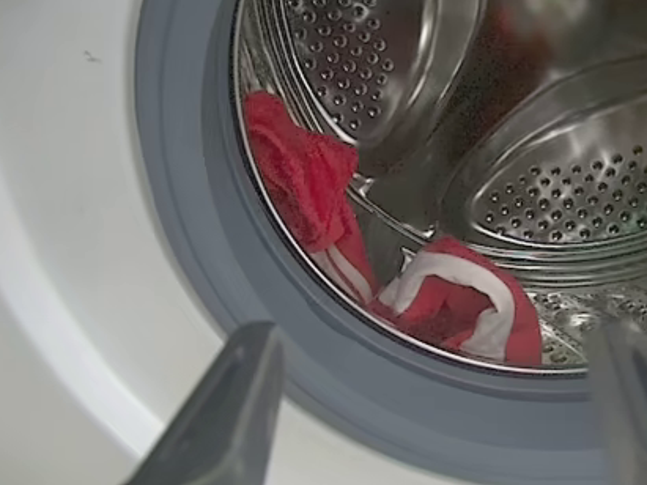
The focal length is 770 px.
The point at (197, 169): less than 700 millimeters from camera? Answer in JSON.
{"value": true}
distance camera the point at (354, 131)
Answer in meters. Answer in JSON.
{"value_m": 0.741}
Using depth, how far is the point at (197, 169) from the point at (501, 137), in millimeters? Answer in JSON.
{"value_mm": 420}
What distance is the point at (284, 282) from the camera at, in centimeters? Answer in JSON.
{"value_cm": 42.4}
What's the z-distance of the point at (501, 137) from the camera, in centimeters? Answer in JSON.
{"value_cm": 71.3}
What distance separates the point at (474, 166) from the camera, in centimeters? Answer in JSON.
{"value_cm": 73.2}
